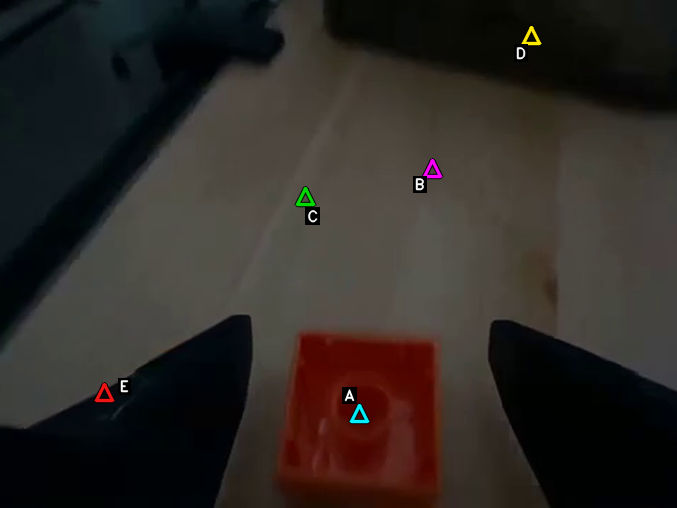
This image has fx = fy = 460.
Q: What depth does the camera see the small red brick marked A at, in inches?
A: 3.7
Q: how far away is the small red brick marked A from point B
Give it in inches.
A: 4.1
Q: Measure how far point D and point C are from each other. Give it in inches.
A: 4.6
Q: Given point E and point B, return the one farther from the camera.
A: point B
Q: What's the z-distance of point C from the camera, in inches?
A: 6.4
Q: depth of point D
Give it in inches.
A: 7.4
